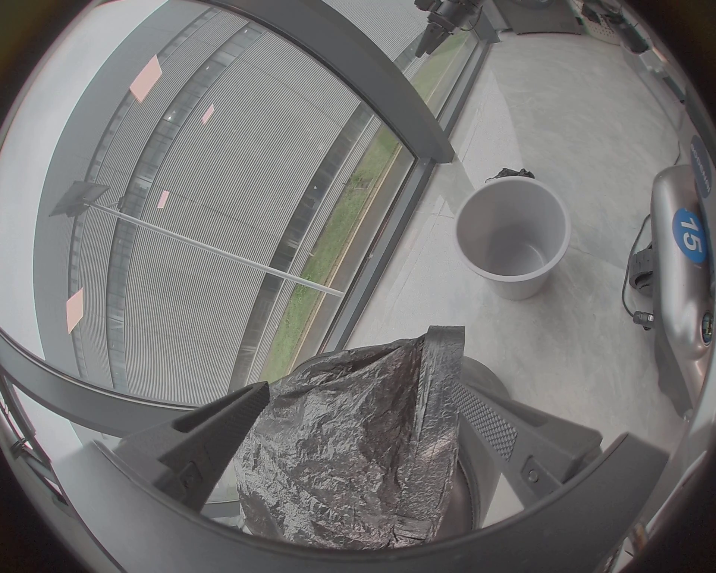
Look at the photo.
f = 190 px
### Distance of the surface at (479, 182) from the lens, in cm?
About 59.2 cm

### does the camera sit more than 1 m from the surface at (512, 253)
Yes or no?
No

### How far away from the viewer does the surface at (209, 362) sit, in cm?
About 54.9 cm

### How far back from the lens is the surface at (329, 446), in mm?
About 119 mm

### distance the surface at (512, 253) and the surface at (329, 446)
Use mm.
About 596 mm

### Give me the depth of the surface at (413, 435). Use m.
About 0.102 m

